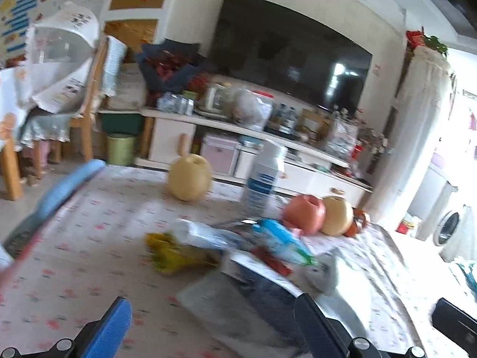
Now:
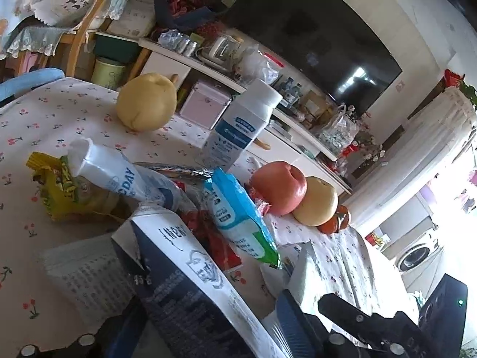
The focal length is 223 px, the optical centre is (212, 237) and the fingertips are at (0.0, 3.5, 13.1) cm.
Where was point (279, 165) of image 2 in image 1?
[299, 198]
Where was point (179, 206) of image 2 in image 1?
[245, 247]
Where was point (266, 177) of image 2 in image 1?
[292, 210]
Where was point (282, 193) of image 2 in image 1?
[307, 218]
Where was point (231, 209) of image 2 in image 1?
[279, 240]
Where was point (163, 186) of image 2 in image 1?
[232, 238]
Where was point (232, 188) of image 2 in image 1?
[274, 226]
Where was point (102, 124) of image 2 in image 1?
[163, 202]
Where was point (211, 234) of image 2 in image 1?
[268, 259]
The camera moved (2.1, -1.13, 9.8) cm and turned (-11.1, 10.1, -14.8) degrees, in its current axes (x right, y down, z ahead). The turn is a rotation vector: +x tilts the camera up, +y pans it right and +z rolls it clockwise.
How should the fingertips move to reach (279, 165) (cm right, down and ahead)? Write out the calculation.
Same point in image 1: (299, 198)
Lens distortion: small
Corrected for the turn = (299, 198) rotated by (11.1, -10.1, 14.8) degrees = (272, 174)
Disparity in y = 174 - 165 = 9 px, too small to triangulate
Estimated depth ≈ 27.4 cm
Right of the camera ≈ 8.9 cm
Down from the camera ≈ -9.5 cm
From the fingertips = (right, down, depth) - fingertips = (8.9, -9.5, 27.4) - (0.0, 3.5, 13.1) = (8.9, -13.0, 14.3) cm
Between the fingers? no
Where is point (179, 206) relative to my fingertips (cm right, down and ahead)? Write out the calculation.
Same point in image 1: (245, 247)
Lens distortion: small
Corrected for the turn = (245, 247) rotated by (11.1, -10.1, 14.8) degrees = (208, 207)
Disparity in x = 208 - 179 = 29 px
Pixels from centre = 208 - 212 = -4 px
Depth = (focal length · move right - pixels from centre · move ahead) / disparity = (223 · 2.1 - (-4) · 9.8) / 29 = (468.3 - (-39.2)) / 29 = 507.5 / 29 = 17.5 cm
Right of the camera = (x - centre x) · depth / focal length = (179 - 212) · 17.5 / 223 = -2.6 cm
Down from the camera = (y - centre y) · depth / focal length = (206 - 237) · 17.5 / 223 = -2.4 cm
From the fingertips = (right, down, depth) - fingertips = (-2.6, -2.4, 17.5) - (0.0, 3.5, 13.1) = (-2.6, -5.9, 4.4) cm
Between the fingers? no
